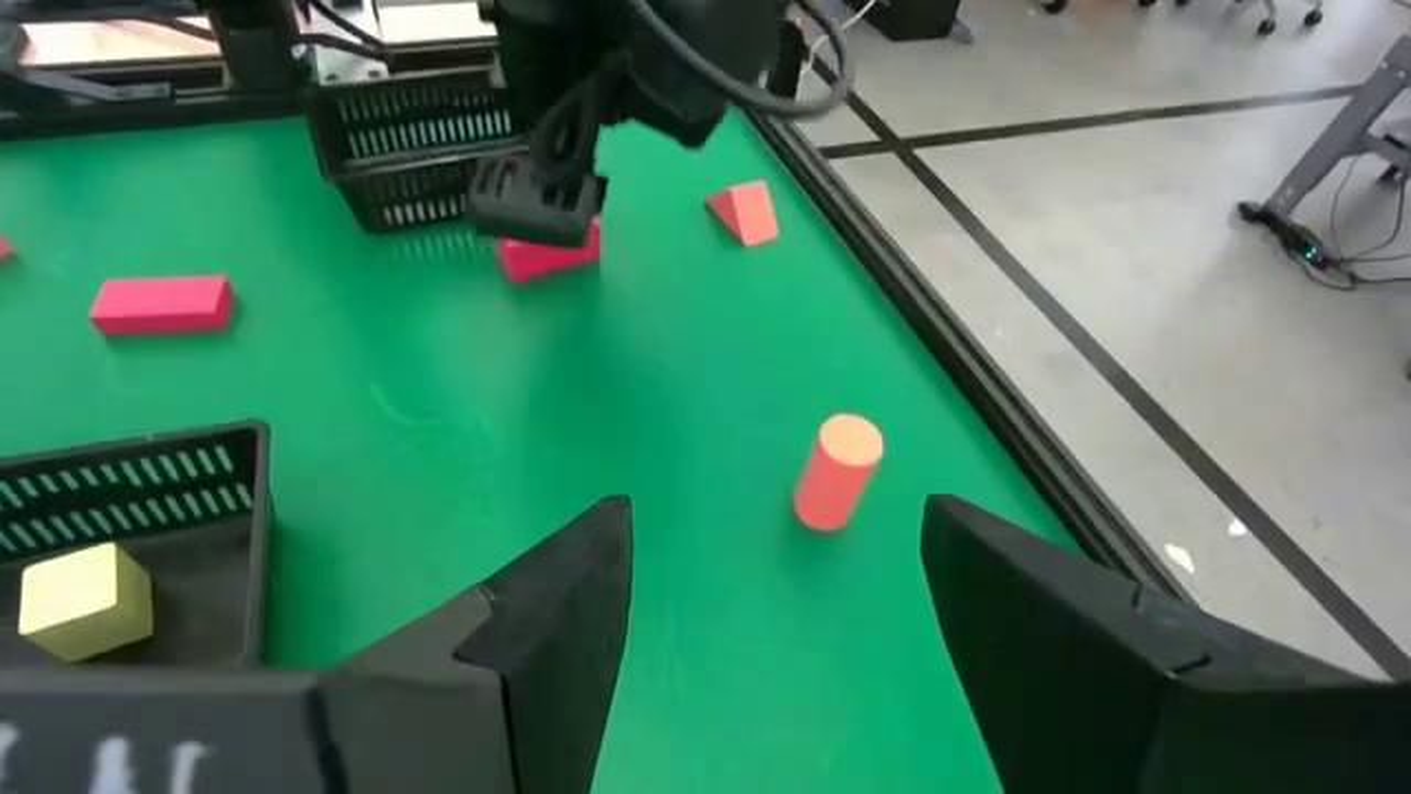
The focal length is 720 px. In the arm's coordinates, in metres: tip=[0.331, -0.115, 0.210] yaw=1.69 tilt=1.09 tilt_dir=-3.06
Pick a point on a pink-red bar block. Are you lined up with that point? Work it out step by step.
Pink-red bar block: at (184, 305)
Going straight down, the gripper lands: below the image
Error right in the image ≈ -0.286 m
Error up in the image ≈ 0.238 m
Image right, in the arm's axes = (cos(yaw), sin(yaw)) = (cos(1.69), sin(1.69)) = (-0.119, 0.993)
Image up, in the arm's axes = (-sin(yaw), cos(yaw)) = (-0.993, -0.119)
Move = error right · image right + error up · image up = -0.286 · (-0.119, 0.993) + 0.238 · (-0.993, -0.119) = (-0.202, -0.312) m
Target = tip + move = (0.331, -0.115) + (-0.202, -0.312) = (0.129, -0.427) m
Distance to move = √((-0.202)² + (-0.312)²) = 0.372 m
Lined up (within 0.02 m)? 0.372 ≥ 0.02, so no
